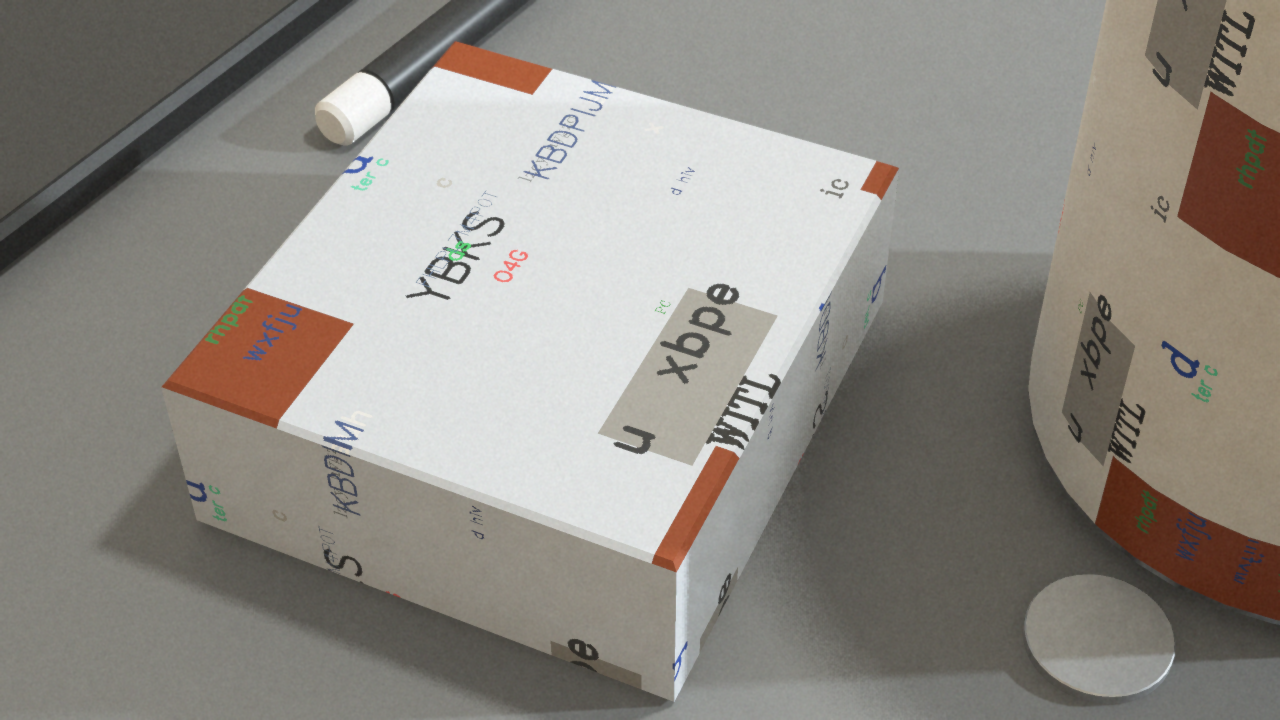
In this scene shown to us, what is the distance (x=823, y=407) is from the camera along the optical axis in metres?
0.27

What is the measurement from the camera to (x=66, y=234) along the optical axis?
0.997ft

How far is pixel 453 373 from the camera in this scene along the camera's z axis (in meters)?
0.24

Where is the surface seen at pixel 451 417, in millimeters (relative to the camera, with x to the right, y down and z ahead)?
(-23, 7, 239)

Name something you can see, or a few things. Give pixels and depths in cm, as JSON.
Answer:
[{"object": "coin", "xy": [1099, 639], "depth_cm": 24.8}]

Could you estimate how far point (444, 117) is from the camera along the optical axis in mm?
279

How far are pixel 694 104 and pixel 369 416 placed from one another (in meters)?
0.11

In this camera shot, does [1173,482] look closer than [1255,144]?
No

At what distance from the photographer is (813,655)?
24.9 cm

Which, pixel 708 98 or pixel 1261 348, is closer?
pixel 1261 348

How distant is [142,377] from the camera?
0.927 feet

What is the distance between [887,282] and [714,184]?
0.04 meters

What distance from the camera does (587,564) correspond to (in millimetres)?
230

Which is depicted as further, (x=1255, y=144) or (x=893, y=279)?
(x=893, y=279)

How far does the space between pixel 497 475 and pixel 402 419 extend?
0.050 ft

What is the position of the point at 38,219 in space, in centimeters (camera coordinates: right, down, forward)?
(-9.3, -2.2, 29.8)

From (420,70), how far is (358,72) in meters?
0.01

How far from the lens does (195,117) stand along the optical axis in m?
0.32
